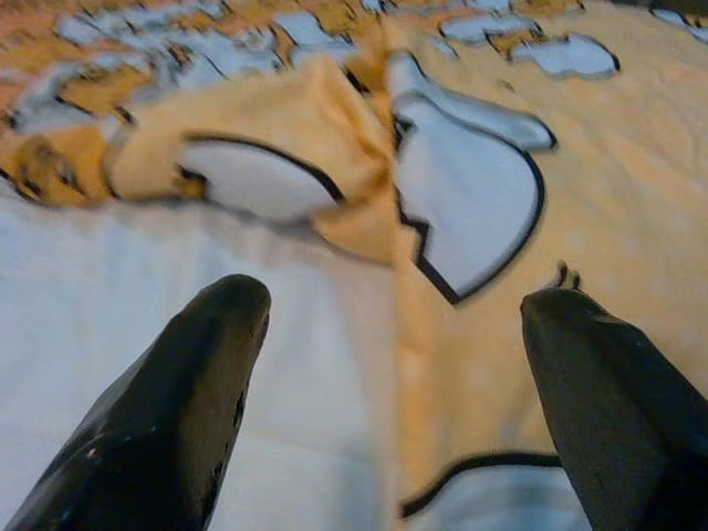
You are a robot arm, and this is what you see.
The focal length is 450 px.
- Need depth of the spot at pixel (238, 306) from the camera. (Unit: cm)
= 8.9
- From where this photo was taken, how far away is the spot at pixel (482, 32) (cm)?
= 57.6
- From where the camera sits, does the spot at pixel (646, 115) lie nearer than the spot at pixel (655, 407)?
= No
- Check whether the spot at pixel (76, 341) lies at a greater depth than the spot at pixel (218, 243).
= No
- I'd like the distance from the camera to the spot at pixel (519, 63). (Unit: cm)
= 48.1
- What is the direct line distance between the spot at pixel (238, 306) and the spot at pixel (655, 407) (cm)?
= 7.0
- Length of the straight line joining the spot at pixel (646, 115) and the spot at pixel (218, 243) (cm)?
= 36.8
